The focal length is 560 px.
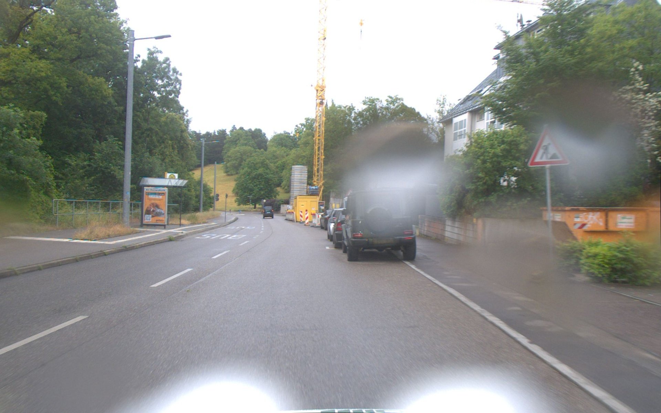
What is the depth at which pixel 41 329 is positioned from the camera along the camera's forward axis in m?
7.03

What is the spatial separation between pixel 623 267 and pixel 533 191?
825 cm

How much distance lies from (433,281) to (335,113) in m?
68.5

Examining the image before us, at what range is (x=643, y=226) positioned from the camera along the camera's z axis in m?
15.1

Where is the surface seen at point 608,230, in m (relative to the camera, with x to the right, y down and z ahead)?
(7.41, 0.70, 15.11)

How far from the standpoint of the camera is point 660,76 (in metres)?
25.2

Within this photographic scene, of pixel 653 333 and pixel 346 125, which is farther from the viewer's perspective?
pixel 346 125

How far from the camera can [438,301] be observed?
9.26m

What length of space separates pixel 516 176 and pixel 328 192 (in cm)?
6099

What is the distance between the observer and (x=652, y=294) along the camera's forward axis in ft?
30.3

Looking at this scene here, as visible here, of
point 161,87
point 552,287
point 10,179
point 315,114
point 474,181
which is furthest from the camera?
point 315,114

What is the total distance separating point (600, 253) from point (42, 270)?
12.3 metres

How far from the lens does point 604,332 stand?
21.4ft

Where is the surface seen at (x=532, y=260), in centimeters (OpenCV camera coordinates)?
(533, 148, 1507)

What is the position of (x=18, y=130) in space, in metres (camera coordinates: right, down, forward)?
(-14.46, -3.14, 25.27)

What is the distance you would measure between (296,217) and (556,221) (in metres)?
48.9

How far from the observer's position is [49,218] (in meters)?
25.9

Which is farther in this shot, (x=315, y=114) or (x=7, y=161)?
(x=315, y=114)

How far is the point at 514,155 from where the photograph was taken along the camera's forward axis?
17.7 metres

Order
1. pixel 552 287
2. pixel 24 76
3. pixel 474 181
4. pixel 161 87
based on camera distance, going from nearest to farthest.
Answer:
pixel 552 287
pixel 474 181
pixel 24 76
pixel 161 87

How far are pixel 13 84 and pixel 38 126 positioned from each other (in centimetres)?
1307

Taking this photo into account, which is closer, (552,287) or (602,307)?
(602,307)

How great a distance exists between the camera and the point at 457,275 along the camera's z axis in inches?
481
